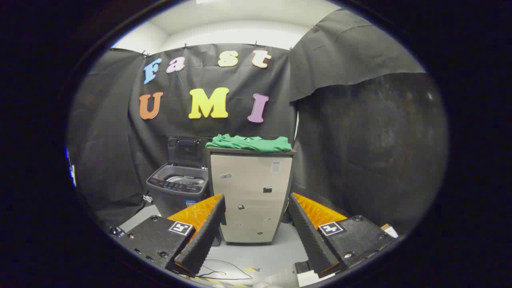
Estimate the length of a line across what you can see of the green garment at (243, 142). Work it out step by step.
True span ≈ 35.1 cm
Edges: (212, 141), (290, 145)
Span in the image = sqrt((290 - 212)^2 + (145 - 141)^2) = 78 px
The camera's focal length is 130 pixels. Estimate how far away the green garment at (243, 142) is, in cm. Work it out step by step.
Distance from the camera = focal length * true span / span in the image = 130 * 35.1 / 78 = 58.5 cm
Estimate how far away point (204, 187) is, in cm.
63.1
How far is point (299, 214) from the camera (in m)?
0.106
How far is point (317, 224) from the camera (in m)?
0.080
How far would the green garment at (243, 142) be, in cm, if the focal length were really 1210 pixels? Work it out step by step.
Distance from the camera = focal length * true span / span in the image = 1210 * 35.1 / 78 = 544.5 cm
